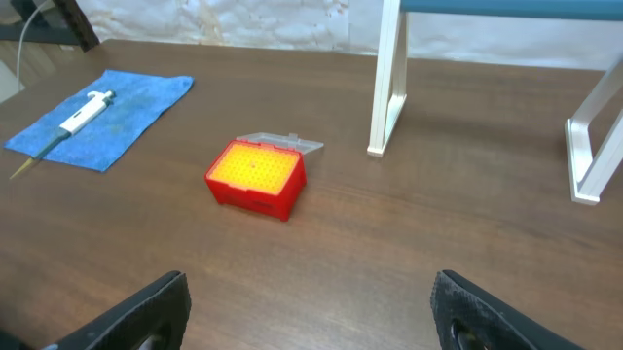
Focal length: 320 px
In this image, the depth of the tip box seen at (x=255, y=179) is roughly 43.8 centimetres.
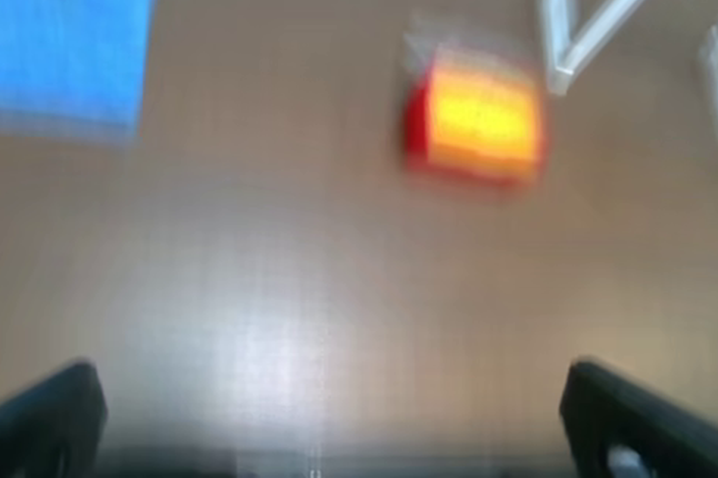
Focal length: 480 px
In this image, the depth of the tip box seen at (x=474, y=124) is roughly 44.0 centimetres.
